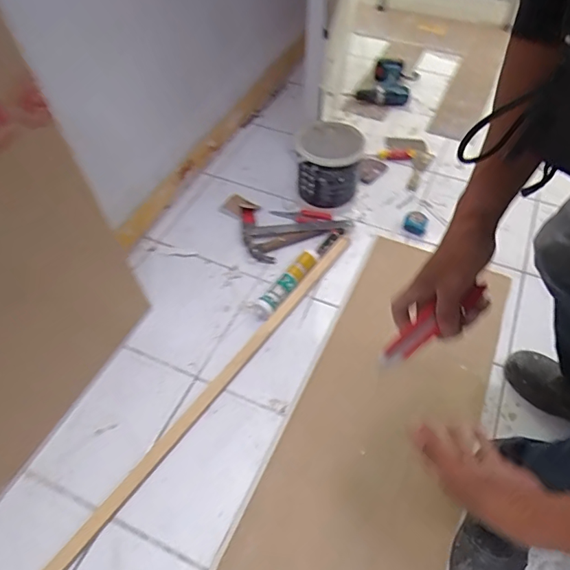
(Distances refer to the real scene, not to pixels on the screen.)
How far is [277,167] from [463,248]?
0.855m

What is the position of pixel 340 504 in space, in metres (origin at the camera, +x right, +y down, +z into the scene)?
(0.101, 0.396, 0.856)

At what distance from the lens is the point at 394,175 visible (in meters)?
1.457

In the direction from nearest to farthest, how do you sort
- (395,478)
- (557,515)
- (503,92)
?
1. (557,515)
2. (503,92)
3. (395,478)

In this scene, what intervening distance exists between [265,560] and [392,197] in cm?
101.0

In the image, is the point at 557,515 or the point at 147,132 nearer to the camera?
the point at 557,515

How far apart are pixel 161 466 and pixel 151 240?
603 millimetres

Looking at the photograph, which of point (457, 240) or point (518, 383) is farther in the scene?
point (518, 383)

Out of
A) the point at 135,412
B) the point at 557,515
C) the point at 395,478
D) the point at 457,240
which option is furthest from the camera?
the point at 135,412

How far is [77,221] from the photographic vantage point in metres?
0.912

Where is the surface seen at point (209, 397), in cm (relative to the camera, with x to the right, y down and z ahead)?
(-15.5, 23.1, 97.3)

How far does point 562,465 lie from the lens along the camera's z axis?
0.618 metres

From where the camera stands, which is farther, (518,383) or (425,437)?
(518,383)

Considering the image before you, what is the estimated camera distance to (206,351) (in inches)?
42.36

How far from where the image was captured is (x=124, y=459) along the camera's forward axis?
94.1 centimetres

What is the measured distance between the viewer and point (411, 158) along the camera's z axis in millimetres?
1503

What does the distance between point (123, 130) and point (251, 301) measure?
481 mm

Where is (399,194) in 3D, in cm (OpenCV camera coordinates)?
(34.0, -27.1, 141.4)

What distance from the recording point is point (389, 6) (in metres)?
2.046

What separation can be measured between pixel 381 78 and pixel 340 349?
1228mm

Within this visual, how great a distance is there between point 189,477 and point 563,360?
0.719 m

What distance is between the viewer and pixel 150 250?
49.32 inches

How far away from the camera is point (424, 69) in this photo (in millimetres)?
1805
